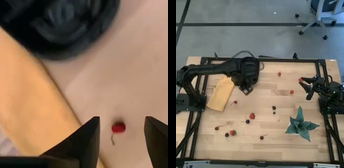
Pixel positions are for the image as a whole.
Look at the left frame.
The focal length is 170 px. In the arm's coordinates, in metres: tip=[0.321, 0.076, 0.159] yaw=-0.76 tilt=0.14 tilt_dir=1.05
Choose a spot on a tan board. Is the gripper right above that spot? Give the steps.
Tan board: at (13, 89)
Where the gripper would land: (113, 85)
Error right in the picture ≈ -0.152 m
Error up in the picture ≈ -0.001 m
Picture right, in the arm's axes = (cos(yaw), sin(yaw)) = (cos(-0.76), sin(-0.76)) = (0.725, -0.689)
Picture up, in the arm's axes = (-sin(yaw), cos(yaw)) = (0.689, 0.725)
Move = error right × picture right + error up × picture up = -0.152 × (0.725, -0.689) + (-0.001) × (0.689, 0.725) = (-0.111, 0.104) m
Goal = tip + move = (0.321, 0.076) + (-0.111, 0.104) = (0.210, 0.180) m
Distance to move = √((-0.111)² + 0.104²) = 0.152 m
Lined up (within 0.02 m)? 0.152 ≥ 0.02, so no
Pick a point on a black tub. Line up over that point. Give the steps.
Black tub: at (65, 21)
Where the gripper would land: (113, 85)
Error right in the picture ≈ -0.070 m
Error up in the picture ≈ 0.097 m
Picture right, in the arm's axes = (cos(yaw), sin(yaw)) = (cos(-0.76), sin(-0.76)) = (0.725, -0.689)
Picture up, in the arm's axes = (-sin(yaw), cos(yaw)) = (0.689, 0.725)
Move = error right × picture right + error up × picture up = -0.070 × (0.725, -0.689) + 0.097 × (0.689, 0.725) = (0.016, 0.119) m
Goal = tip + move = (0.321, 0.076) + (0.016, 0.119) = (0.337, 0.195) m
Distance to move = √(0.016² + 0.119²) = 0.120 m
Lined up before moving (within 0.02 m)? 0.120 ≥ 0.02, so no
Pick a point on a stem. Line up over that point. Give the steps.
Stem: at (112, 140)
Where the gripper would land: (113, 85)
Error right in the picture ≈ 0.000 m
Error up in the picture ≈ -0.095 m
Picture right, in the arm's axes = (cos(yaw), sin(yaw)) = (cos(-0.76), sin(-0.76)) = (0.725, -0.689)
Picture up, in the arm's axes = (-sin(yaw), cos(yaw)) = (0.689, 0.725)
Move = error right × picture right + error up × picture up = 0.000 × (0.725, -0.689) + (-0.095) × (0.689, 0.725) = (-0.065, -0.069) m
Goal = tip + move = (0.321, 0.076) + (-0.065, -0.069) = (0.256, 0.007) m
Distance to move = √((-0.065)² + (-0.069)²) = 0.095 m
Lined up before moving (within 0.02 m)? 0.095 ≥ 0.02, so no
